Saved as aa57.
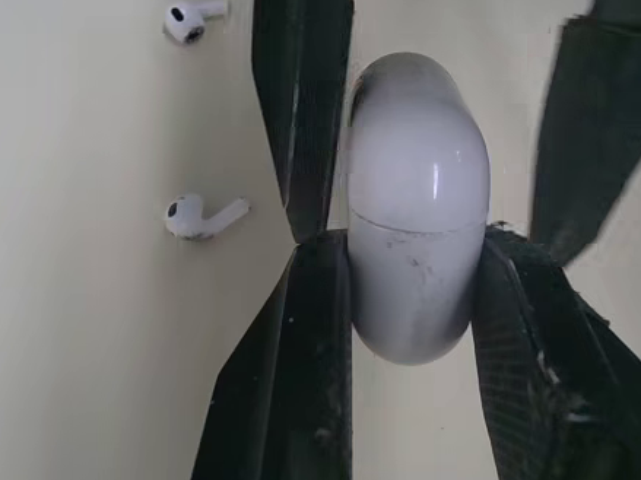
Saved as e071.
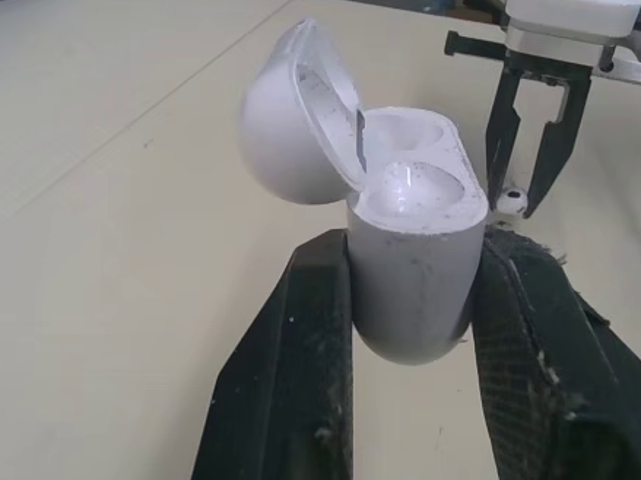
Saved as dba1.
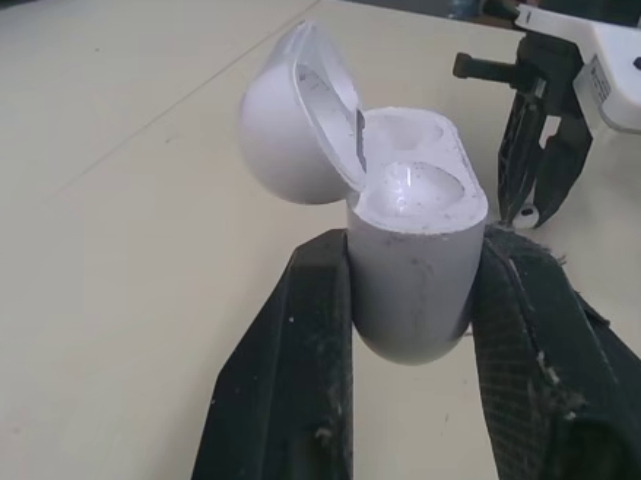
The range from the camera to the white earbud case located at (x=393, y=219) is 7.8 centimetres.
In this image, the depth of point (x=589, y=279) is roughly 28.9 centimetres.
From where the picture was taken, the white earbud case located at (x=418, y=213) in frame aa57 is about 7.6 centimetres away.
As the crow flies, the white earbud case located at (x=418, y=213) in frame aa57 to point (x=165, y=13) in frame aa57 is 21.7 centimetres.
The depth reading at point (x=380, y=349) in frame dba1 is 9.0 centimetres.
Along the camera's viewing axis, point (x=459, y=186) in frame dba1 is 8.3 centimetres out.
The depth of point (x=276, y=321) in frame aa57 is 7.3 centimetres.
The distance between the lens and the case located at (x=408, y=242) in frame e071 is 7.5 centimetres.
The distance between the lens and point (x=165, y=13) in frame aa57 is 25.3 centimetres.
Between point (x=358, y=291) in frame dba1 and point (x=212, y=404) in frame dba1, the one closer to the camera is point (x=212, y=404) in frame dba1.
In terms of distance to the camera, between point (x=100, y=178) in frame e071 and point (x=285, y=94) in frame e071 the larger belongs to point (x=100, y=178) in frame e071.
